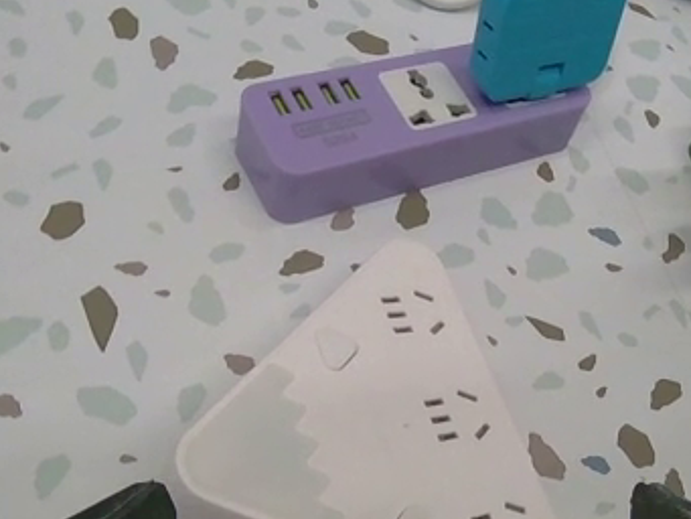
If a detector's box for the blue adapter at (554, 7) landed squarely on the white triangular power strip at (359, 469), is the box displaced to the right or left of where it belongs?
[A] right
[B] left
B

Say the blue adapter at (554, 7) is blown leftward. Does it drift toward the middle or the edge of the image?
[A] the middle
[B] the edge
A

